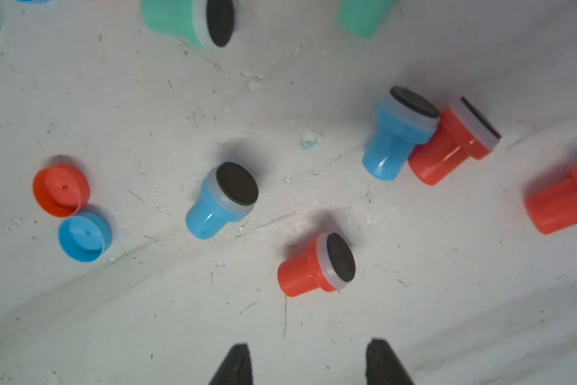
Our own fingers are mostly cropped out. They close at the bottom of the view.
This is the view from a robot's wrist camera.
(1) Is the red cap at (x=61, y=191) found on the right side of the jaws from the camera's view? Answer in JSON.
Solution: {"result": false}
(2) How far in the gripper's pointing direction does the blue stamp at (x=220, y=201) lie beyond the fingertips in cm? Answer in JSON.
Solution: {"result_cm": 7.0}
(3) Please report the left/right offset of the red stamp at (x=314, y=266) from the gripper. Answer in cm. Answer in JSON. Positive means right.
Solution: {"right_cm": 0.2}
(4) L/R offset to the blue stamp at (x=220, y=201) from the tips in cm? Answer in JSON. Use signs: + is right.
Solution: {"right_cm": -4.0}
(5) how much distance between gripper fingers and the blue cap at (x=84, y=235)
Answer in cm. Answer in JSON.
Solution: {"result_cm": 16.1}
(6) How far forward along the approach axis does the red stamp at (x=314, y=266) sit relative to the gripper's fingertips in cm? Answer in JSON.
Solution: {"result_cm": 6.5}
